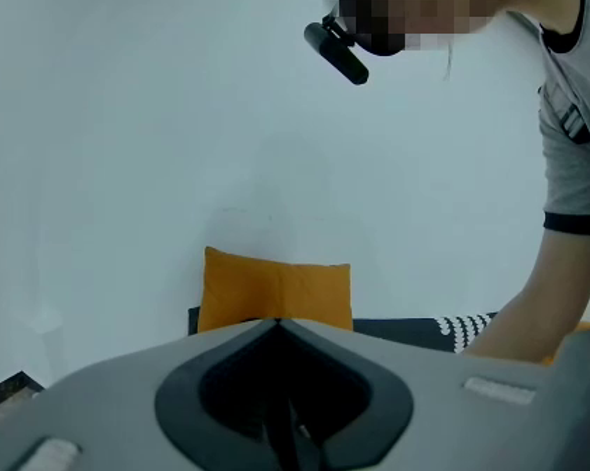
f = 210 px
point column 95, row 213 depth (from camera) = 19.4 in.
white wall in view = Y.
